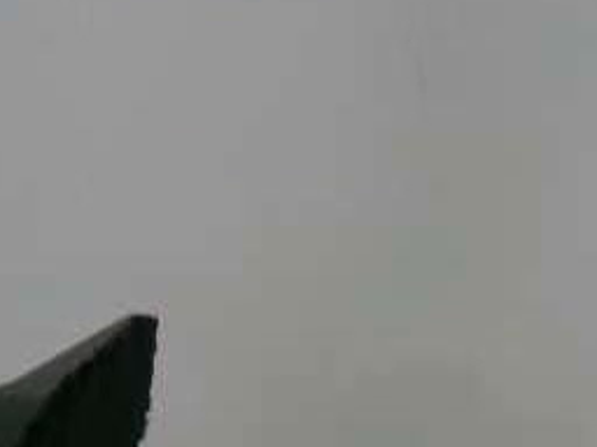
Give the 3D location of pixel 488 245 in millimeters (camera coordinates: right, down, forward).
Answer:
(114, 10, 443)

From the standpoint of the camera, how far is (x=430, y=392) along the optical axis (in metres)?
0.440

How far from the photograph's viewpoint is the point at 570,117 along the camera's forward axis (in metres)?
0.445

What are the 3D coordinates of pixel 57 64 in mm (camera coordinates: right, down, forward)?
(-137, -67, 469)

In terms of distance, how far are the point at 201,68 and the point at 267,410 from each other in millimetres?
155

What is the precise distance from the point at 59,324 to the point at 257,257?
118mm

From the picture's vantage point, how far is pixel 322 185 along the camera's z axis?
453mm

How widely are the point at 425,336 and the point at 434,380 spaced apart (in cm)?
2.0

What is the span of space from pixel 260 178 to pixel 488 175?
0.442 ft

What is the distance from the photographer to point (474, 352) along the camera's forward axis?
0.439 metres

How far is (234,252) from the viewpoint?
454 millimetres

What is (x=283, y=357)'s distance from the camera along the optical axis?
1.469 feet

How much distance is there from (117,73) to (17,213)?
0.084 metres

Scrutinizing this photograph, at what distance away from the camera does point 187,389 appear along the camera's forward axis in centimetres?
45.0

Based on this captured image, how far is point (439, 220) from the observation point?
0.447 meters

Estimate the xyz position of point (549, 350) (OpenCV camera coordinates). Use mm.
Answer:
(150, 57, 436)

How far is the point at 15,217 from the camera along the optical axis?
46.5 cm

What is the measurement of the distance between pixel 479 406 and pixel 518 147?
11.8cm
